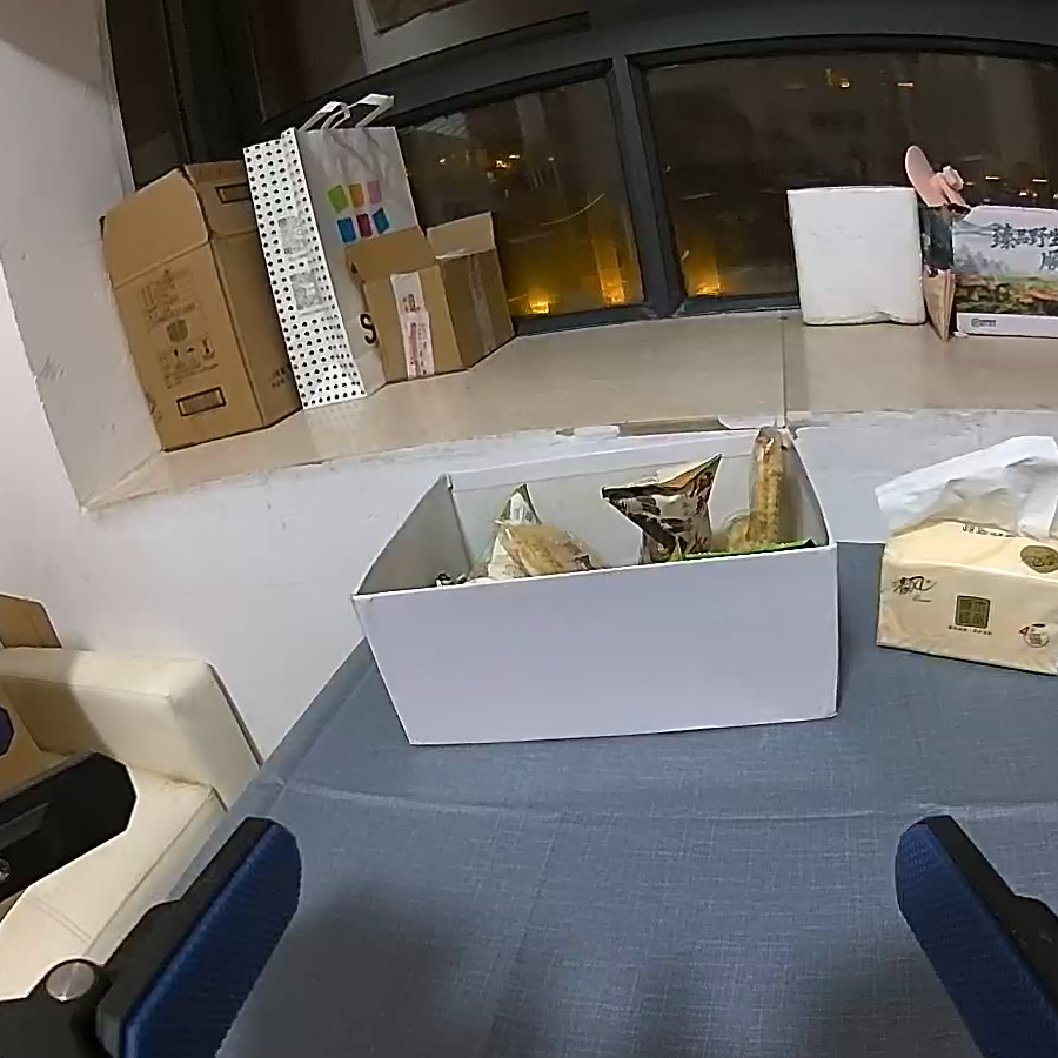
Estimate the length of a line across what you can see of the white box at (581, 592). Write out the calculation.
Physical size ≈ 27.9 cm
Endpoints: (357, 611), (835, 571)
Size in pixels = √((835 - 357)² + (611 - 571)²) = 480 px
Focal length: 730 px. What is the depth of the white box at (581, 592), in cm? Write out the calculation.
Distance from the camera = focal length · physical size / size in pixels = 730 · 27.9 / 480 = 42.4 cm
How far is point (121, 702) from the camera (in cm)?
86.8
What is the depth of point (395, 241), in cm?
83.8
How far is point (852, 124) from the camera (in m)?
0.823
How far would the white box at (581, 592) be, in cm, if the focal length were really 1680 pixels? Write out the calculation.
Distance from the camera = focal length · physical size / size in pixels = 1680 · 27.9 / 480 = 97.7 cm
